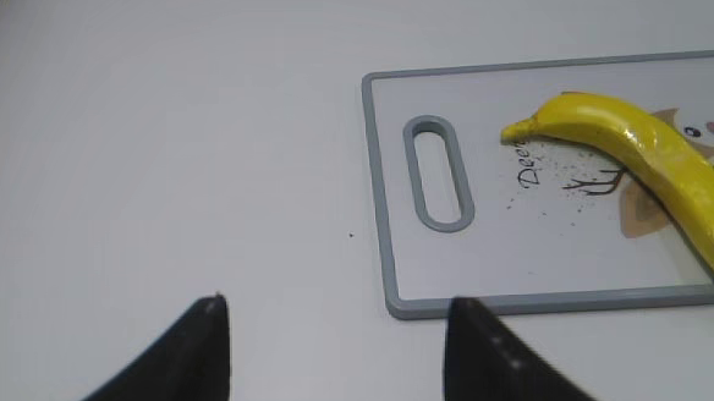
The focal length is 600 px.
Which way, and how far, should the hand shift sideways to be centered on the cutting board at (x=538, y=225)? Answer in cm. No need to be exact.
14 cm right.
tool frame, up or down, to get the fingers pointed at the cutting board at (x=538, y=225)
Down.
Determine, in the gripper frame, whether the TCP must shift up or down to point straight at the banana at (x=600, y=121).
Down.
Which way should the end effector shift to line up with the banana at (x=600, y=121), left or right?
Right.
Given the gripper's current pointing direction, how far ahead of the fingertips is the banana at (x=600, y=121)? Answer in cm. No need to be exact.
31 cm.
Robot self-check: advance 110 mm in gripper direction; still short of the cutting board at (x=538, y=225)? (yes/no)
Yes.
